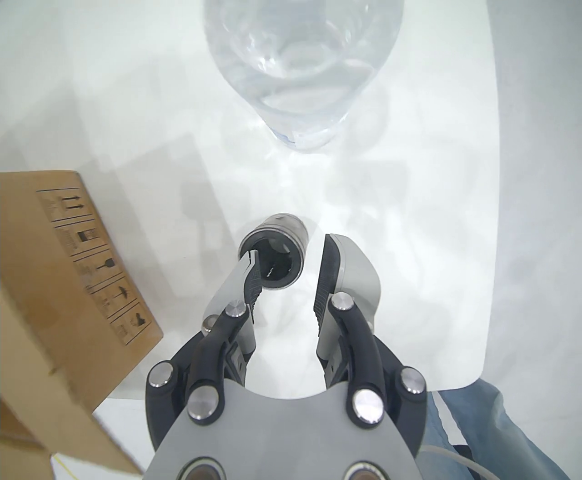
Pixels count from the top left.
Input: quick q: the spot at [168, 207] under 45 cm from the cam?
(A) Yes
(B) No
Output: (A) Yes
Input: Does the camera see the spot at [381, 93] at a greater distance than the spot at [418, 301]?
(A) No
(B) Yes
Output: (A) No
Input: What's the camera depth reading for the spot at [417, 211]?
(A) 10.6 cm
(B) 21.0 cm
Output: (B) 21.0 cm
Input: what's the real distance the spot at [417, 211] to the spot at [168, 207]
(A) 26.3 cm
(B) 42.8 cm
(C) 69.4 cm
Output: (A) 26.3 cm
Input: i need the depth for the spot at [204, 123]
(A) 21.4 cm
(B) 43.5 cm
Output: (A) 21.4 cm
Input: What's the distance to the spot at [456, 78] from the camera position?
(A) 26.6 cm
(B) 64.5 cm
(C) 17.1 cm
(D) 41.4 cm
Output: (C) 17.1 cm
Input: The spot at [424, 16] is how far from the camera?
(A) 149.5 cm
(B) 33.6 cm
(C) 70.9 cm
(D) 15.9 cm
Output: (D) 15.9 cm
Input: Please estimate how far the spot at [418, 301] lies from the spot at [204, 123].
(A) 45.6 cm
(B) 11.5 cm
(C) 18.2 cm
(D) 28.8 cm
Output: (D) 28.8 cm
